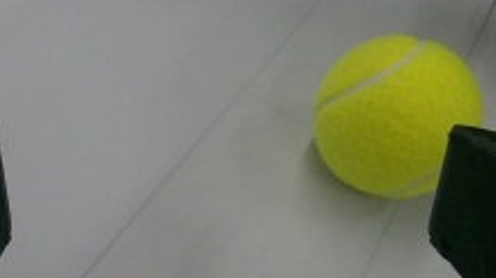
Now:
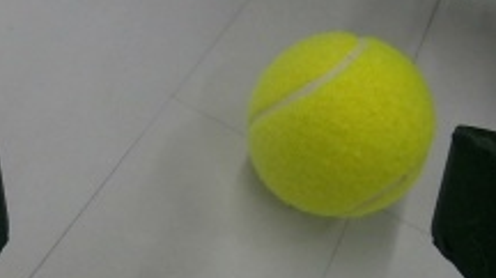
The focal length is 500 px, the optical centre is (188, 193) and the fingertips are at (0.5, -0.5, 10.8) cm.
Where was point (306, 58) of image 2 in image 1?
[372, 54]
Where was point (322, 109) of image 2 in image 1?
[385, 96]
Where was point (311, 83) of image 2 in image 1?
[376, 74]
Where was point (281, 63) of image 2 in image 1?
[348, 58]
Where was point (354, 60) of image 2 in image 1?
[415, 57]
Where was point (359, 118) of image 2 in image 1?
[418, 105]
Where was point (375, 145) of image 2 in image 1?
[430, 129]
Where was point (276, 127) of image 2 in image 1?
[344, 112]
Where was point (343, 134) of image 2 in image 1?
[403, 118]
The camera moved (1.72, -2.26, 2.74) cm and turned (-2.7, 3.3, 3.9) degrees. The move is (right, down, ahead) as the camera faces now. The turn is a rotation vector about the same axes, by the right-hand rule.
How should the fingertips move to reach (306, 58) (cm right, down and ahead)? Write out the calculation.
Match in image 1: (372, 54)
Lens distortion: small
With the camera's turn undone = (372, 54) rotated by (2.7, -3.3, -3.9) degrees = (332, 20)
Disparity in y = 20 - 58 = -38 px
Pixels from centre = 20 - 193 = -173 px
Depth = (focal length * move down - pixels from centre * move ahead) / disparity = (500 * (-2.26) - (-173) * 2.74) / (-38) = (-1130 - (-474.02)) / (-38) = -655.98 / (-38) = 17.3 cm
Right of the camera = (x - centre x) * depth / focal length = (306 - 188) * 17.3 / 500 = 4.1 cm
Down from the camera = (y - centre y) * depth / focal length = (58 - 193) * 17.3 / 500 = -4.7 cm
Offset = (right, down, depth) - fingertips = (4.1, -4.7, 17.3) - (0.5, -0.5, 10.8) = (3.6, -4.2, 6.5) cm
Between the fingers? no
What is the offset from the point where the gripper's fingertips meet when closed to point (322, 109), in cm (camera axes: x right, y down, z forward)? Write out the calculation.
Match in image 1: (385, 96)
Lens distortion: small
With the camera's turn undone = (385, 96) rotated by (2.7, -3.3, -3.9) degrees = (347, 61)
Disparity in y = 61 - 109 = -48 px
Pixels from centre = 61 - 193 = -132 px
Depth = (focal length * move down - pixels from centre * move ahead) / disparity = (500 * (-2.26) - (-132) * 2.74) / (-48) = (-1130 - (-361.68)) / (-48) = -768.32 / (-48) = 16.0 cm
Right of the camera = (x - centre x) * depth / focal length = (322 - 188) * 16.0 / 500 = 4.3 cm
Down from the camera = (y - centre y) * depth / focal length = (109 - 193) * 16.0 / 500 = -2.7 cm
Offset = (right, down, depth) - fingertips = (4.3, -2.7, 16.0) - (0.5, -0.5, 10.8) = (3.8, -2.2, 5.2) cm
Between the fingers? no
